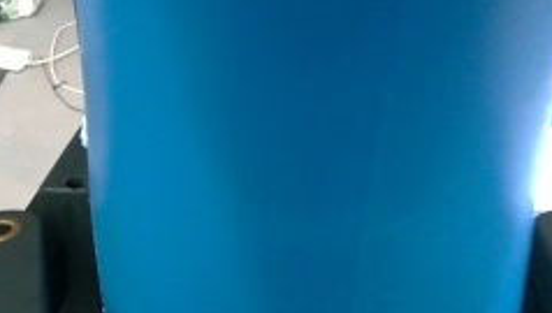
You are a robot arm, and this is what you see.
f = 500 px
**Question:** Measure the blue wall at 311,100 to pixel 24,182, straight line. Roughly is fine.
**Answer:** 1479 mm

**Question:** How far into the scene is the blue wall at 311,100, counting from the camera? Roughly is fine.
**Answer:** 46 mm

**Question:** Give me the range from the camera to pixel 35,263. Roughly is fine.
**Answer:** 66 mm

**Question:** how far is pixel 35,263 from pixel 518,219 in real life
Roughly is fine.
**Answer:** 61 mm

**Question:** Tell me the distance between pixel 523,54 and pixel 446,110. Roughly is fine.
**Answer:** 9 mm

